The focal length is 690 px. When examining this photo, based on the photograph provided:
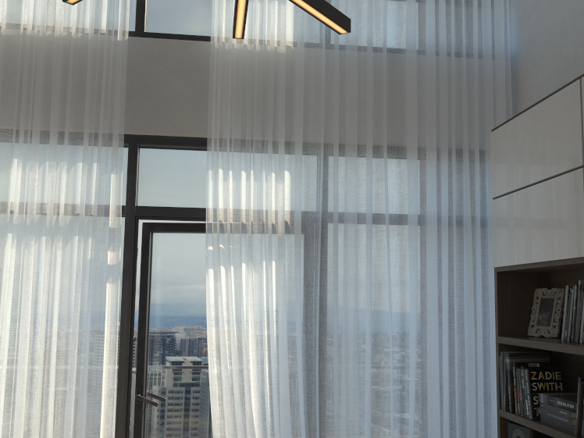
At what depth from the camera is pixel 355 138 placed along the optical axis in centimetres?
418

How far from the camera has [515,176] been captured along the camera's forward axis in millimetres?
3600

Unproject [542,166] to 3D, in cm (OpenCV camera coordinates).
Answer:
(121, -25, 331)

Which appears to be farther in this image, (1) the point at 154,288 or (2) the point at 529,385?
(1) the point at 154,288

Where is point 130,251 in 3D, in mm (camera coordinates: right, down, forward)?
(-970, 193, 4197)

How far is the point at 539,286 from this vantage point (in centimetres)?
387

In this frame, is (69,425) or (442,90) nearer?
(69,425)

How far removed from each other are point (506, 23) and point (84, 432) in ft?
11.6

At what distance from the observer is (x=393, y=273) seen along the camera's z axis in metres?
4.26

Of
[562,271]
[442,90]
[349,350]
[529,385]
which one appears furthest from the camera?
[442,90]

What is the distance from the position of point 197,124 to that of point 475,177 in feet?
5.76

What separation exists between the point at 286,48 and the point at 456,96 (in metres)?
1.13

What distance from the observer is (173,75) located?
4.29 m

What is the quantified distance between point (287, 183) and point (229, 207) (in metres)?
0.42

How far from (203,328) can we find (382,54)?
205 centimetres

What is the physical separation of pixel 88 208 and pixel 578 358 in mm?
2794

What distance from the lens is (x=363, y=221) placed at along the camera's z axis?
4.16 metres

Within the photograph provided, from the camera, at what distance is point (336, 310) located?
4.05 m

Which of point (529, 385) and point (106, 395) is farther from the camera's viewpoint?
point (106, 395)

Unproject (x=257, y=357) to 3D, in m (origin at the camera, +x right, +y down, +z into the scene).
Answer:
(-0.19, 0.78, 3.89)

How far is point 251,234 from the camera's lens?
4164mm

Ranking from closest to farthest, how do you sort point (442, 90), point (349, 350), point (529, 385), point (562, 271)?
point (529, 385)
point (562, 271)
point (349, 350)
point (442, 90)

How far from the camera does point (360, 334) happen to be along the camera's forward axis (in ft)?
13.4
